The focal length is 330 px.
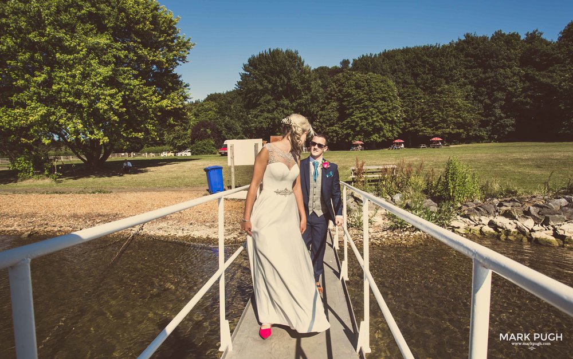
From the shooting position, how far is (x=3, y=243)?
8586 mm

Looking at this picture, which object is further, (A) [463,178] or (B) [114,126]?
(B) [114,126]

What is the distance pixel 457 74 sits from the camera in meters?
60.0

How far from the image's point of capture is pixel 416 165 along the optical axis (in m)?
20.8

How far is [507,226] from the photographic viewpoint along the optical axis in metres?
8.73

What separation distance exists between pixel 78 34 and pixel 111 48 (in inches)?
81.7

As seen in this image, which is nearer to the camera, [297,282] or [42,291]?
[297,282]

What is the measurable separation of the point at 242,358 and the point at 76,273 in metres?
5.44

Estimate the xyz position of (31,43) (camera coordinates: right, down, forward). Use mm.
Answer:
(-15194, -8083, 19562)

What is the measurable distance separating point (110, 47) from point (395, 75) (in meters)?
52.7

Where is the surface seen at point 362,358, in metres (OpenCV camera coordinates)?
(0.62, 1.45, 2.66)

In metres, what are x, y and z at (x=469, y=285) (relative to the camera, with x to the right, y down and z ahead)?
(3.28, 1.90, 5.89)

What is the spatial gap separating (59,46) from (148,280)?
2063 centimetres

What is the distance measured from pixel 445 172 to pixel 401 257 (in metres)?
5.30

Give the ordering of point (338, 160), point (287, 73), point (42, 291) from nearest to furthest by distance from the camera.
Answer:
point (42, 291)
point (338, 160)
point (287, 73)

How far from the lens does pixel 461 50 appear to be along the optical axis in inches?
2549

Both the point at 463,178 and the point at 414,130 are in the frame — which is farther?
the point at 414,130

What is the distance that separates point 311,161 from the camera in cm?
429

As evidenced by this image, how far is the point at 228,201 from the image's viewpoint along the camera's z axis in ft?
43.0

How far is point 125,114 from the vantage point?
23.8 metres

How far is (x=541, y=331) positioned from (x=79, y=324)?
6.57 m

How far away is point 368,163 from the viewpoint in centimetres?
2430

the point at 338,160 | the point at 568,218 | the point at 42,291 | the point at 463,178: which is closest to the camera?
the point at 42,291
